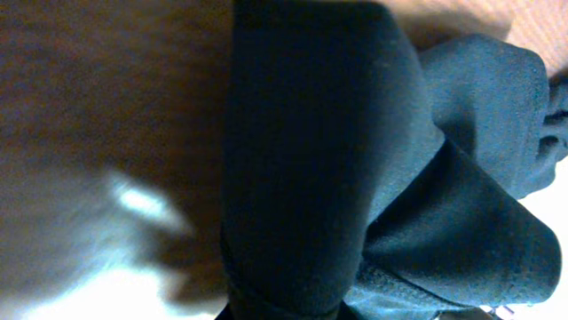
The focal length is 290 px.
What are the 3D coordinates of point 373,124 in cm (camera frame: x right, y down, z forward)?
(1.9, -0.8, 6.1)

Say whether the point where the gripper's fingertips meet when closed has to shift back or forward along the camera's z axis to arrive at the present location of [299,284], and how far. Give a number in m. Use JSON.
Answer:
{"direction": "back", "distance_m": 0.036}

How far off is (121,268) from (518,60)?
6.23 inches

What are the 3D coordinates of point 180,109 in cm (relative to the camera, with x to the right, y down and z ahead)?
(-2.1, -1.0, 5.6)

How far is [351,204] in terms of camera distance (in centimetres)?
6.2

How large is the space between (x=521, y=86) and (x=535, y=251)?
0.237ft

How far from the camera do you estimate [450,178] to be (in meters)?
0.10

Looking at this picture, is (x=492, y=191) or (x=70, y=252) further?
(x=492, y=191)

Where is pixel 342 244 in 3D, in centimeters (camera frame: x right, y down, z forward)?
(1.2, 1.8, 6.1)

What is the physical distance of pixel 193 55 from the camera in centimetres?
5.3

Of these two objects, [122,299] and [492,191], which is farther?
[492,191]

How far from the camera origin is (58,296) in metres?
0.06

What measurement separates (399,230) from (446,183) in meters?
0.02

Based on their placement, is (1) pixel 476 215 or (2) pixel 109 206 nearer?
(2) pixel 109 206

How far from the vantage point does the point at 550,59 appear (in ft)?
0.64

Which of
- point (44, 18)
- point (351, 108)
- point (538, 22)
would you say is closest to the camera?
point (44, 18)

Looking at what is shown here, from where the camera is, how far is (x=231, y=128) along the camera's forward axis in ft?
0.20

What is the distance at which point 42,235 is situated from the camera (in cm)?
5.3

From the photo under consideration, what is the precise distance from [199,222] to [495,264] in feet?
0.32

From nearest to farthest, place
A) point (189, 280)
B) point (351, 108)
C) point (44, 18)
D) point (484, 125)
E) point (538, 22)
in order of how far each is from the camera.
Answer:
point (44, 18), point (351, 108), point (189, 280), point (484, 125), point (538, 22)

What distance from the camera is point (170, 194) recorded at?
2.57 inches

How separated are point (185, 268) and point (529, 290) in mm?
116

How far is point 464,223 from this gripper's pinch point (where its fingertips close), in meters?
0.06

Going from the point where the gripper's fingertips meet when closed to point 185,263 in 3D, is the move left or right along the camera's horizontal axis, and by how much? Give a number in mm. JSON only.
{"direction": "left", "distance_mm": 27}

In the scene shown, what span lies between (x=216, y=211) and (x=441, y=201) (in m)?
0.07

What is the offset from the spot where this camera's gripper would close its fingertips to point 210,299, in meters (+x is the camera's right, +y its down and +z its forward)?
(-0.025, 0.014, 0.002)

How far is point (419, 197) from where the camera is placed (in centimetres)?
9.2
